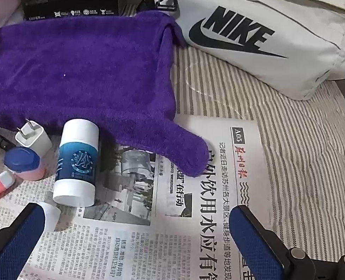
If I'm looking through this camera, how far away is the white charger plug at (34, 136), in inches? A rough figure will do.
Depth: 7 in.

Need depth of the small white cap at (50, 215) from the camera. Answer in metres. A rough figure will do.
Somewhere near 0.15 m.

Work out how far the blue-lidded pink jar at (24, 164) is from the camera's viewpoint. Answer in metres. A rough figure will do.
0.15 m, roughly.

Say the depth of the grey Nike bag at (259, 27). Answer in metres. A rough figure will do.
It's about 0.24 m away.

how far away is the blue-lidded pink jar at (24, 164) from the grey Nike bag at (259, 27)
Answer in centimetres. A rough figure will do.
The distance is about 31 cm.

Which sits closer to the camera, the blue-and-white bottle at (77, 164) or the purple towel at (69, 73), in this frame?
The blue-and-white bottle.

